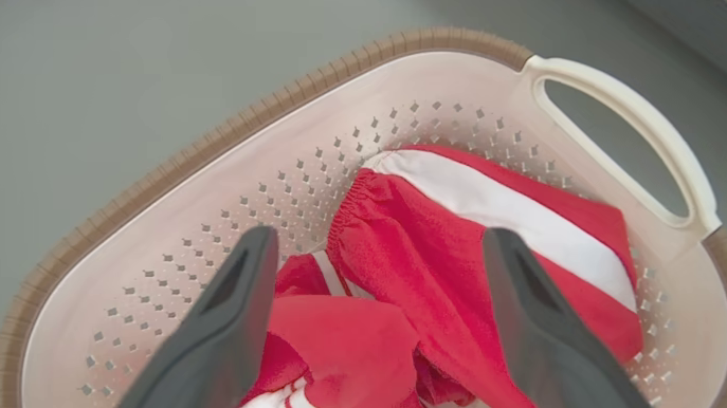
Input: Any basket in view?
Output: Yes
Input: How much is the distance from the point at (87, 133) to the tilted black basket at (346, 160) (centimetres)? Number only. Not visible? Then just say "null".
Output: null
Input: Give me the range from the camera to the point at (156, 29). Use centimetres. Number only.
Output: 50.7
